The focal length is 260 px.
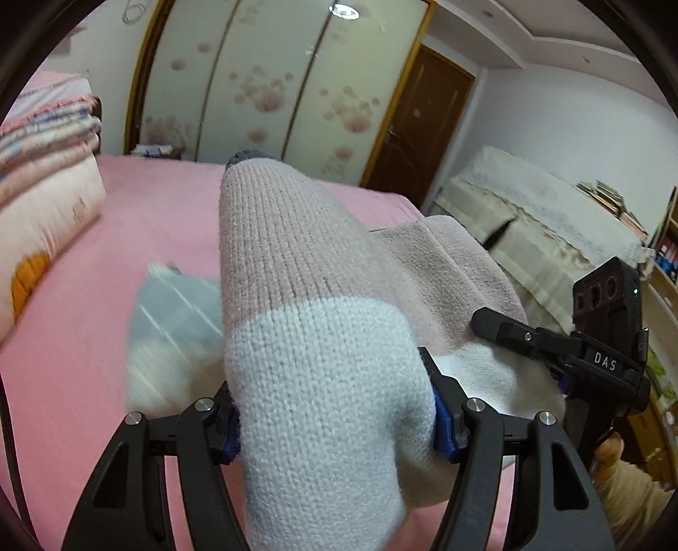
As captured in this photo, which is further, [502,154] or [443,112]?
[443,112]

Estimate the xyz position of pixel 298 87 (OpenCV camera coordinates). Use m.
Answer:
(-0.293, -1.494, 1.504)

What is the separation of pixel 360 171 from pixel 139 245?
189.8cm

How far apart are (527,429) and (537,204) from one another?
5.751 ft

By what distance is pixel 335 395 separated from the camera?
6.7 cm

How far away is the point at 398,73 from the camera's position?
152.3cm

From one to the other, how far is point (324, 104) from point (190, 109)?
3.450 ft

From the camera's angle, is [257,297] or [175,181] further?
[175,181]

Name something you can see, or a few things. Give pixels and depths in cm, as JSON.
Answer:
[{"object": "bed", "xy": [161, 199], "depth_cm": 76.1}, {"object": "wardrobe", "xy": [271, 80], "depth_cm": 142.7}, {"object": "sock", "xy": [305, 296], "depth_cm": 8.2}, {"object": "blurred pale garment", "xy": [169, 313], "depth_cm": 30.8}]

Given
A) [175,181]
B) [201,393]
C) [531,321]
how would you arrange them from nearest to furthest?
[201,393] → [175,181] → [531,321]

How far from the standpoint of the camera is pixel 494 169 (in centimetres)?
159.0

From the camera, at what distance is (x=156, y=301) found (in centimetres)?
31.1

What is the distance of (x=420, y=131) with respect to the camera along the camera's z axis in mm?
2446

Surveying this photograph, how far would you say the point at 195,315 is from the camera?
1.052 feet

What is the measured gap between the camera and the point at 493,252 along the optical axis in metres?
1.388

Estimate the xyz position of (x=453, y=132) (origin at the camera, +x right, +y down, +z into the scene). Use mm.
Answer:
(1369, -1856, 2481)

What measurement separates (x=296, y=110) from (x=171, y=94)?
1044mm

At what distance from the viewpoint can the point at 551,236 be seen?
1085 millimetres
